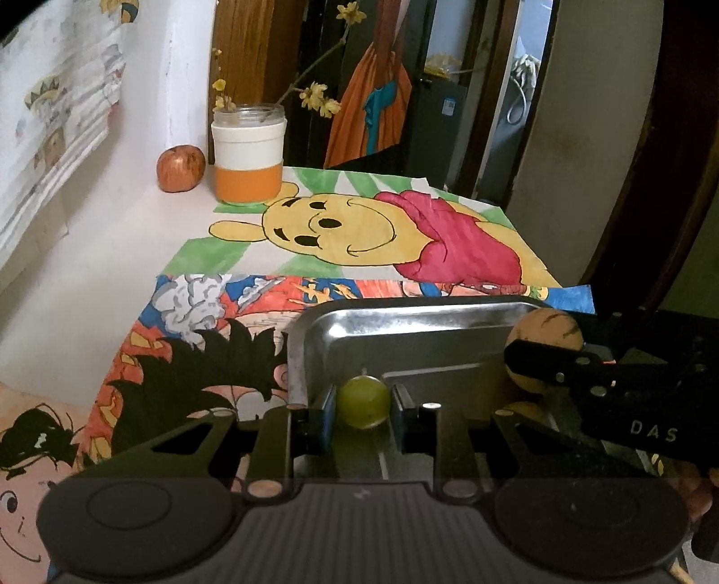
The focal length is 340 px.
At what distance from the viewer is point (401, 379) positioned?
0.628ft

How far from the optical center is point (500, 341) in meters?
0.224

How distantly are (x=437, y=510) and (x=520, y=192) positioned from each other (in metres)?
1.593

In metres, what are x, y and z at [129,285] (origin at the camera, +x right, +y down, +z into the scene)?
(-0.188, -0.020, 0.219)

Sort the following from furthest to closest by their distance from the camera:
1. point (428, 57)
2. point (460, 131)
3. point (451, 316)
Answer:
point (460, 131)
point (428, 57)
point (451, 316)

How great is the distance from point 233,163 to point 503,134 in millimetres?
2226

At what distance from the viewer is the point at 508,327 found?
23.4 cm

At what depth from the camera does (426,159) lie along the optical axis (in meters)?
1.648

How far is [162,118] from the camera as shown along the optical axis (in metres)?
0.342

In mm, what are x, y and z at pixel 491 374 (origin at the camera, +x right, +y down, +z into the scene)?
(84, 41, 202)

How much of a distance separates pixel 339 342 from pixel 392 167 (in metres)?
1.190

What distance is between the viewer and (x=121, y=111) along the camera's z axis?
25.3 centimetres

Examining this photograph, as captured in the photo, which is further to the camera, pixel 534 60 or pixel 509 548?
pixel 534 60

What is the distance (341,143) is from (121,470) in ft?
2.801

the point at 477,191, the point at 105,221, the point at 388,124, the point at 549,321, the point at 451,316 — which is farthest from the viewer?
the point at 477,191

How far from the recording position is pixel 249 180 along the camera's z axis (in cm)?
32.7

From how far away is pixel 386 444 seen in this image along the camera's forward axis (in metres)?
0.160

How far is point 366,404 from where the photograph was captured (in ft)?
0.485

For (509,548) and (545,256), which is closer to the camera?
(509,548)

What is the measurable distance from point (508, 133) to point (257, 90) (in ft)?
7.093

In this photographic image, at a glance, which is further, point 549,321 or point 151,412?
point 549,321

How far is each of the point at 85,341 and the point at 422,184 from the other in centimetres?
42.3

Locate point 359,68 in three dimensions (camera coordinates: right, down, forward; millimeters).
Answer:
(-8, -591, 653)
